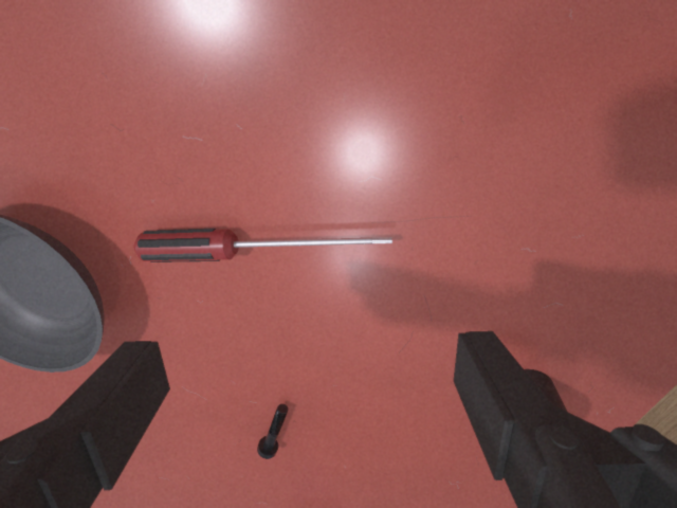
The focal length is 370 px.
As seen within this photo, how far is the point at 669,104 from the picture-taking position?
148 millimetres

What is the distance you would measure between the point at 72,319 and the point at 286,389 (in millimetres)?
147

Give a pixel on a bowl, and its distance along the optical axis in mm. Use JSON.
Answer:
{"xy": [46, 302], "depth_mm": 238}

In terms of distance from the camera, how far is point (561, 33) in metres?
0.142

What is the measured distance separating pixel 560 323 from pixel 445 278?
6.8 centimetres

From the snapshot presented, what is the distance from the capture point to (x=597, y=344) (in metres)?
0.204

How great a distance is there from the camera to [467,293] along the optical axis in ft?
0.656

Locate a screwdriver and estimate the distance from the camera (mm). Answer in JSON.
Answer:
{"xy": [216, 245], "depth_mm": 187}

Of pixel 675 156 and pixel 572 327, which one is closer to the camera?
pixel 675 156

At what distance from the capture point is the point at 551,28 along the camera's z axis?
14.2 centimetres

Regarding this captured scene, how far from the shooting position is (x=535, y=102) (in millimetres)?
154

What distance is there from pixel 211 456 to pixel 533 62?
1.111 ft

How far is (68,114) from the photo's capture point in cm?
18.2

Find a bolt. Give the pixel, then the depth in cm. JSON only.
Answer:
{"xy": [270, 442], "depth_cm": 26.3}

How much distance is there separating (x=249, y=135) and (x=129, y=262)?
0.366 ft

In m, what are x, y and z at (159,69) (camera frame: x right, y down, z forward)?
(-0.081, -0.084, 0.167)

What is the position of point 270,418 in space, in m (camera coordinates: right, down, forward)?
(-0.050, 0.120, 0.269)

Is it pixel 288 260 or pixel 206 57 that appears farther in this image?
pixel 288 260

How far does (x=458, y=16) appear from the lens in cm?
14.4

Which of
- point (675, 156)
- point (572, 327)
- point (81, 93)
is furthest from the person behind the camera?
point (572, 327)
